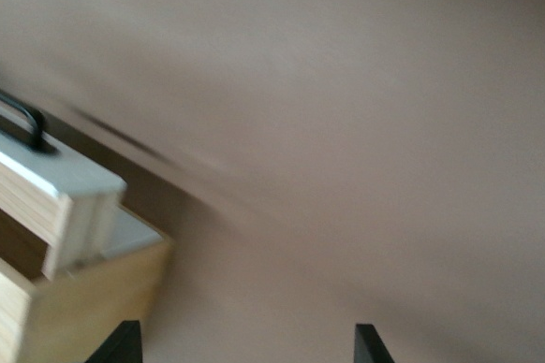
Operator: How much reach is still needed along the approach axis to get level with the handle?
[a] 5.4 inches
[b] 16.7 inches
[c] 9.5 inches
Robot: [c]
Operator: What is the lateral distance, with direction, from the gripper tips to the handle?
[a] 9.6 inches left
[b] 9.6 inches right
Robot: [a]
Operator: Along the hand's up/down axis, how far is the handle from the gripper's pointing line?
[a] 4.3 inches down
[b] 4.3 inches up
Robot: [b]
